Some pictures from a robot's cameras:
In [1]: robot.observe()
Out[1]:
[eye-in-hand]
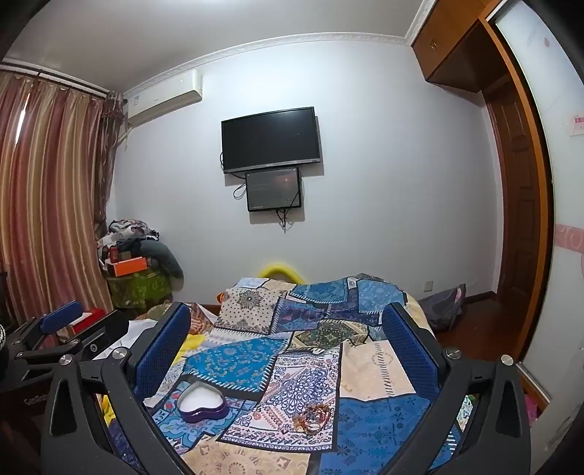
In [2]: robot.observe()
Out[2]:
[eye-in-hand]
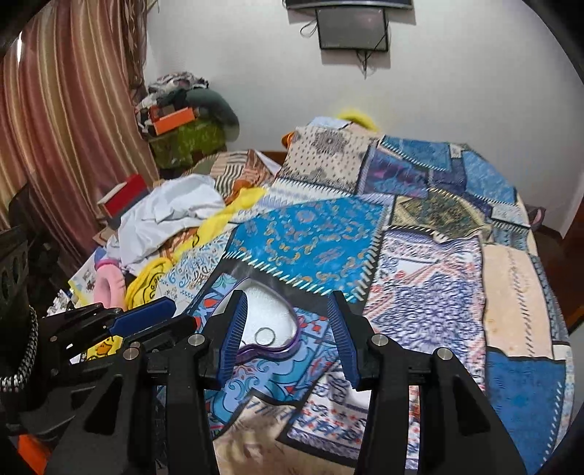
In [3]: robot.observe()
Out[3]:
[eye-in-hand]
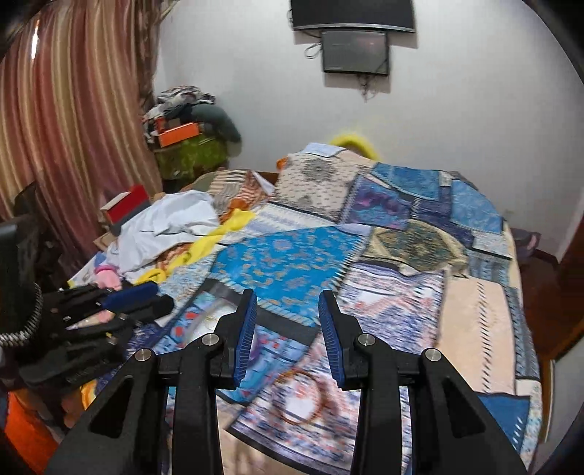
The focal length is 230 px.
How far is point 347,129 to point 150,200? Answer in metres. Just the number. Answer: 1.3
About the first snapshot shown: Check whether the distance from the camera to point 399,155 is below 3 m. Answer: Yes.
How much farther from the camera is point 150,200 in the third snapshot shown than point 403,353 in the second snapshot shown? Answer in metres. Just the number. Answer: 1.0
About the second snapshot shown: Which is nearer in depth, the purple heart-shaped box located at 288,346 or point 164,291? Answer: purple heart-shaped box located at 288,346
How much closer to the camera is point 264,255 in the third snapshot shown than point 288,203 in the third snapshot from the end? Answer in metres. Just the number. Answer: 1.2
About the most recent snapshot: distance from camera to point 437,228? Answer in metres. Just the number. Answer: 0.4
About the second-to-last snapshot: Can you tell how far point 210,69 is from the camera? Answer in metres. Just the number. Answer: 1.3
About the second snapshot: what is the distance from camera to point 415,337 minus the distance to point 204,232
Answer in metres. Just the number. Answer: -0.3
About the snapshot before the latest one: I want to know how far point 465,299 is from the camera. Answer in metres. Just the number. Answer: 0.2
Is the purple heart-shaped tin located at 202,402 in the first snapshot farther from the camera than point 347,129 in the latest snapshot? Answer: No.
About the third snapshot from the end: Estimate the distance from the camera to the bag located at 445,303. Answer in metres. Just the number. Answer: 1.3
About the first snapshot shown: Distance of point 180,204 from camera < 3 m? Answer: Yes.
